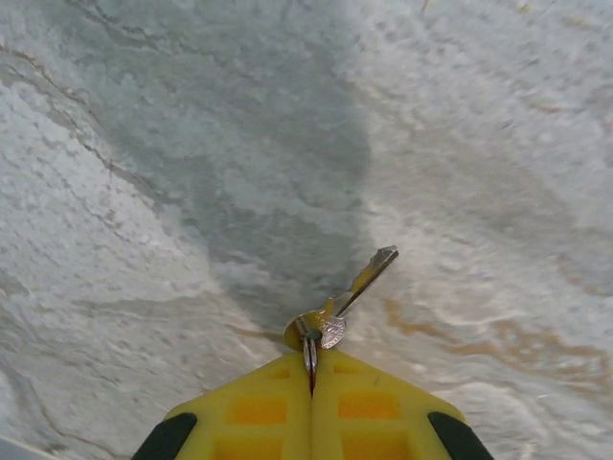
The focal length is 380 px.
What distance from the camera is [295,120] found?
0.086 metres

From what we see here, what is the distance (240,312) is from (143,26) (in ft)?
0.241

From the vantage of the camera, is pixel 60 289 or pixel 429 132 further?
pixel 60 289

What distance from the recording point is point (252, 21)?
83 millimetres

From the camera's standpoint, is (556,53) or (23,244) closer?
(556,53)

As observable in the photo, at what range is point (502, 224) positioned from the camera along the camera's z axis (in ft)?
0.273

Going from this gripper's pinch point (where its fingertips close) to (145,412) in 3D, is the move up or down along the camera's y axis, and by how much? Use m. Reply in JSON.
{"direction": "down", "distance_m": 0.018}

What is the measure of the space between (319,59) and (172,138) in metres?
0.040

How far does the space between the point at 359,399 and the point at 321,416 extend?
1.1 centimetres

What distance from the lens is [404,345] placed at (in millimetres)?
92

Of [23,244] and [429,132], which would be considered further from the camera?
[23,244]

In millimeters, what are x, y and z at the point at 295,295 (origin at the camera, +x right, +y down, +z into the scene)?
(-3, 16, 94)

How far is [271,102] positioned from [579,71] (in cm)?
6.5

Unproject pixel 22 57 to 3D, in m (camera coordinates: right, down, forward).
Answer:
(-0.072, -0.044, 0.093)

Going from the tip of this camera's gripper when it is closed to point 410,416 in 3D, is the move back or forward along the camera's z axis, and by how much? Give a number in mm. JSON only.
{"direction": "back", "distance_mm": 31}

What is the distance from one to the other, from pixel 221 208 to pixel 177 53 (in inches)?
1.49

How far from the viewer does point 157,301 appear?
0.100 meters

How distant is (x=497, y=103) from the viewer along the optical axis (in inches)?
3.11

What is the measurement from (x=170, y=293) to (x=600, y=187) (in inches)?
4.10

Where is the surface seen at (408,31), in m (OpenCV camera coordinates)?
(0.021, -0.042, 0.079)

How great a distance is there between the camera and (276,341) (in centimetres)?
9.7

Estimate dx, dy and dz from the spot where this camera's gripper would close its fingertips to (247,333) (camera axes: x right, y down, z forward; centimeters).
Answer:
(-1.7, -0.9, 0.5)

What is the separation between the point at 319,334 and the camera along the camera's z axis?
92mm

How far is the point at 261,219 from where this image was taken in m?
0.092

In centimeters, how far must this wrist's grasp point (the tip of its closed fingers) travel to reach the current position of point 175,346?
3.8
